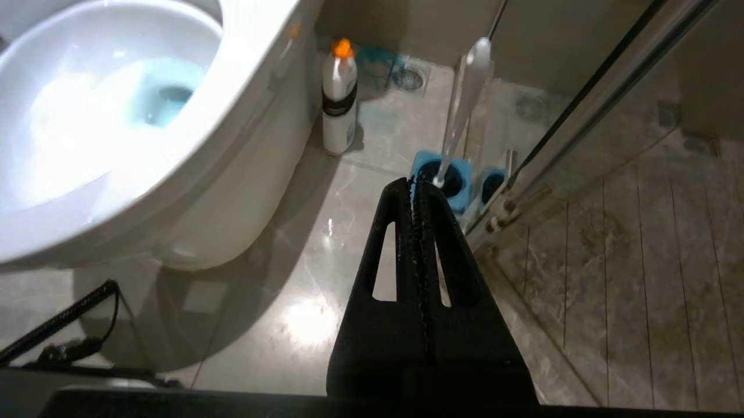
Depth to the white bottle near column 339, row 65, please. 62.3 cm
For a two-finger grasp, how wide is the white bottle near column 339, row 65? 6.2 cm
